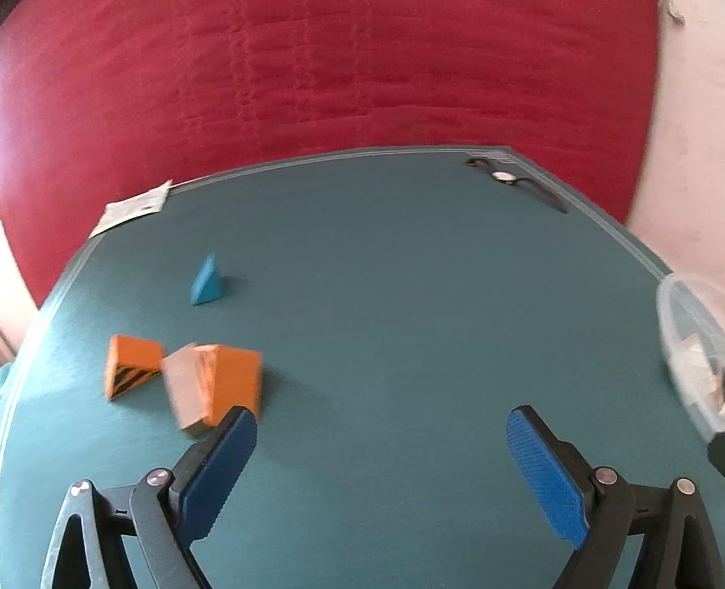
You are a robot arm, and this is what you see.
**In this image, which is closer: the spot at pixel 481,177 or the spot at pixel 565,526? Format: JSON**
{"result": "spot at pixel 565,526"}

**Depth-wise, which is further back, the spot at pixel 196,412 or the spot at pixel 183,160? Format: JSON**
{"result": "spot at pixel 183,160"}

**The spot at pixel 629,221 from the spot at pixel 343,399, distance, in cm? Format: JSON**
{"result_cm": 102.0}

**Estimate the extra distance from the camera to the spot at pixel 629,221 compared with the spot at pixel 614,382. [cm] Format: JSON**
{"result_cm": 55.2}

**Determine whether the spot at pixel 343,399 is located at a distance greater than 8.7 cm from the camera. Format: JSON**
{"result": true}

